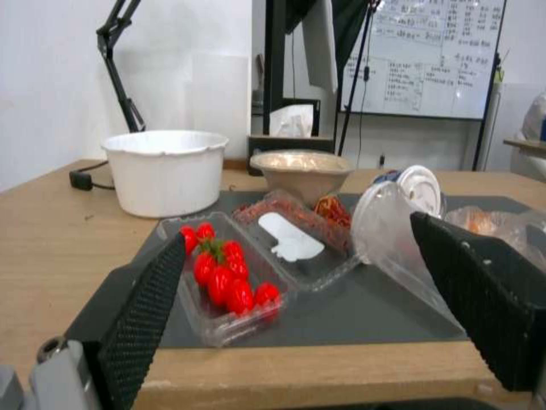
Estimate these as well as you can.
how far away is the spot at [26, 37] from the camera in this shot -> 27.6 inches
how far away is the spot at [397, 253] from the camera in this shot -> 11.8 inches
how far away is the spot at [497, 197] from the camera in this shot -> 24.8 inches
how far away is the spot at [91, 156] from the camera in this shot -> 31.0 inches
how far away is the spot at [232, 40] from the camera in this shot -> 29.1 inches
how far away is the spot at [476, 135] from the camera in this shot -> 119.5 inches
